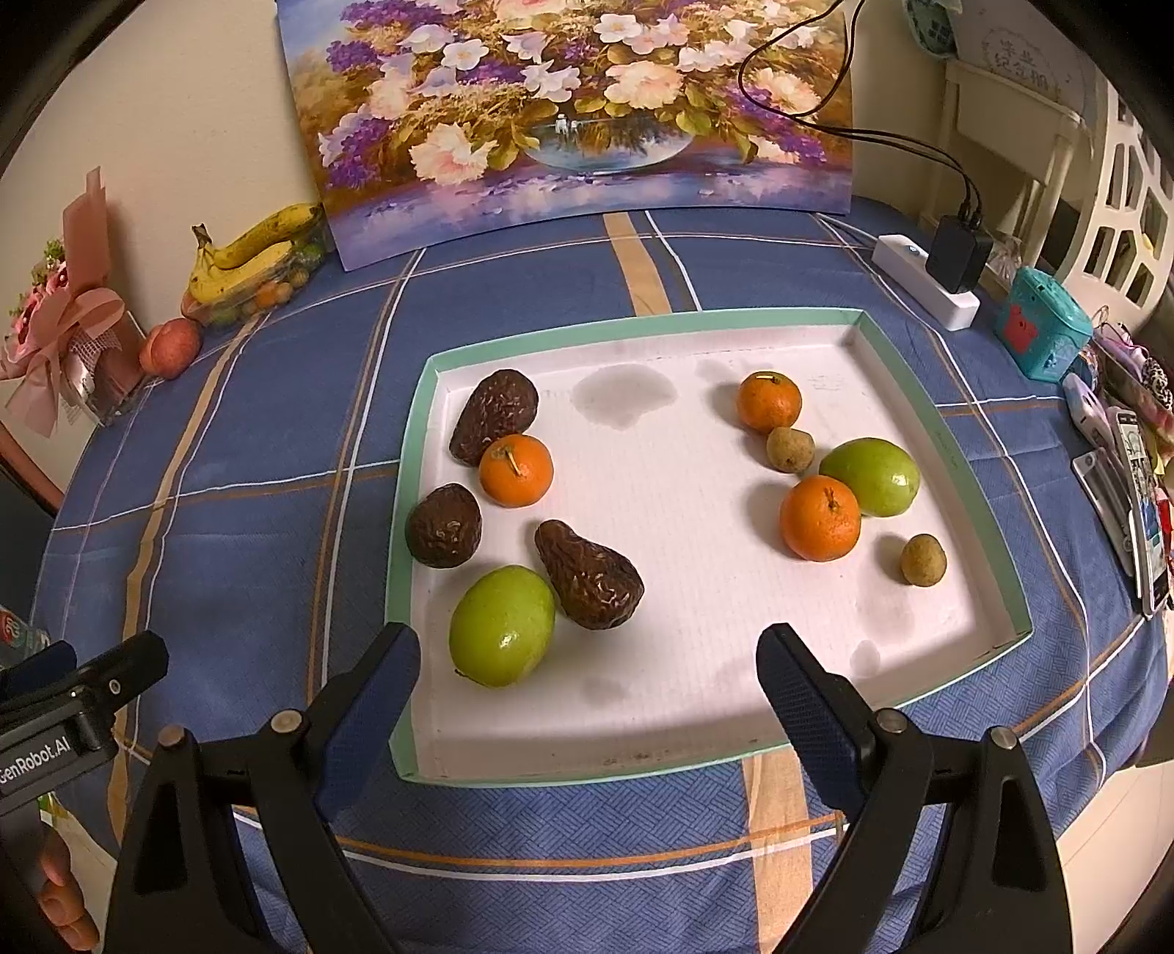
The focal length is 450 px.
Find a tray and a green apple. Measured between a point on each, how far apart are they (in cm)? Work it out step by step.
Tray: pixel (658, 472), depth ≈ 22.9 cm
Green apple: pixel (503, 624), depth ≈ 16.2 cm
Difference across the image ≈ 9.2 cm
Depth difference = 22.9 − 16.2 = 6.7 cm
Total distance = √(difference across the image² + depth difference²) = √(9.2² + 6.7²) = 11.4 cm
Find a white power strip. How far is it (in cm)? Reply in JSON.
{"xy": [899, 256], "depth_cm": 30.0}
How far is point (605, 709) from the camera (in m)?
0.173
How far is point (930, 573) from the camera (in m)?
0.162
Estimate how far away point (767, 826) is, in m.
0.138
